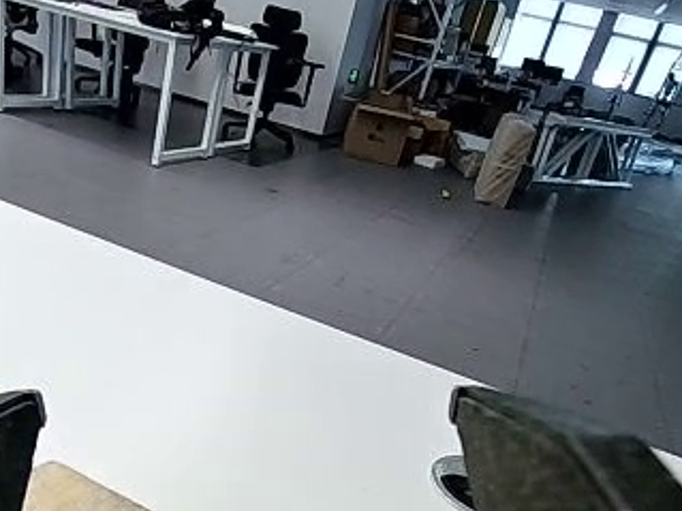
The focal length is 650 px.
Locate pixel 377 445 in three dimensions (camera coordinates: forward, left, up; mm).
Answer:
(370, -22, -110)

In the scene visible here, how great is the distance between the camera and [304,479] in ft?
1.06

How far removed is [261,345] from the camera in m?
0.45

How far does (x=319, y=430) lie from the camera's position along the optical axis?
36.9cm

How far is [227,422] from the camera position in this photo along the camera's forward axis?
0.35m

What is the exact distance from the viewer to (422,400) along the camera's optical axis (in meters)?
0.43

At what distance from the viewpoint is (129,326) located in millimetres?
430

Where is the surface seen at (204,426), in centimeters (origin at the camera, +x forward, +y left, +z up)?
(34.3, 7.5, -9.4)

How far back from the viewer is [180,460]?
1.016 ft

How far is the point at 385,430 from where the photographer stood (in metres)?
0.39

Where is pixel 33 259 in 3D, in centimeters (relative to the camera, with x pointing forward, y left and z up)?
(48.8, 24.0, -0.2)

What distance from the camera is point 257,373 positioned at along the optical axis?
0.41 meters
